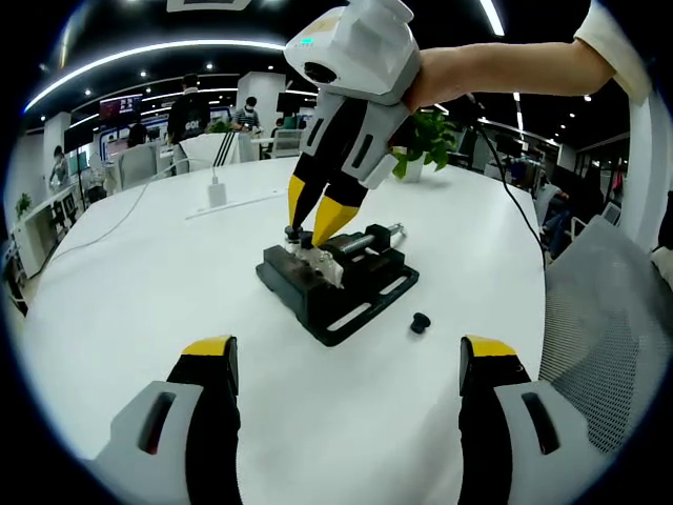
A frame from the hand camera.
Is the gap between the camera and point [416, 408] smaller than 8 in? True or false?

true

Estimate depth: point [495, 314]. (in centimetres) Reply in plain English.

In camera coordinates, point [495, 314] has a depth of 21.3 cm.

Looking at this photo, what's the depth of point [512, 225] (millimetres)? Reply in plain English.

The distance between the lens and point [512, 225] is 518 mm.

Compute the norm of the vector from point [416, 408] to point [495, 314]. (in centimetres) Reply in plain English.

The distance separating point [416, 408] and point [495, 314] is roughly 16.1 cm.

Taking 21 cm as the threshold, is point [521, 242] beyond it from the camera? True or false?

true

